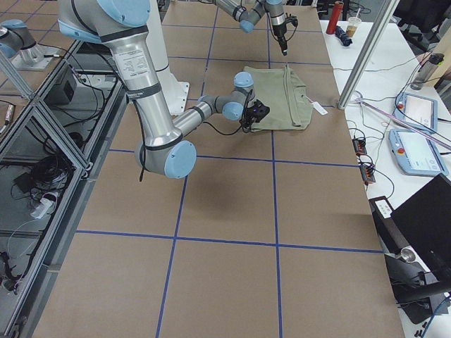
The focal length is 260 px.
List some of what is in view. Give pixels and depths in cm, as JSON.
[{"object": "aluminium frame post", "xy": [387, 11], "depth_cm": 101.8}, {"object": "aluminium frame rail", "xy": [34, 98], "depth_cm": 154.2}, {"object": "dark folded umbrella", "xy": [340, 32], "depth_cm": 203.5}, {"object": "iced coffee cup", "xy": [354, 22], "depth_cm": 201.4}, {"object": "red water bottle", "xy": [337, 10], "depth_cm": 193.8}, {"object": "clear bottle black lid", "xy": [426, 68], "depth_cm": 163.8}]
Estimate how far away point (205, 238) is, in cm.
102.1
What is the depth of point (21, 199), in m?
1.92
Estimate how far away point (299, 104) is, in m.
1.46
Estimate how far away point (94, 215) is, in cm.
107.2
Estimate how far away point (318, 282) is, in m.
0.93
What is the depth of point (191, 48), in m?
1.78
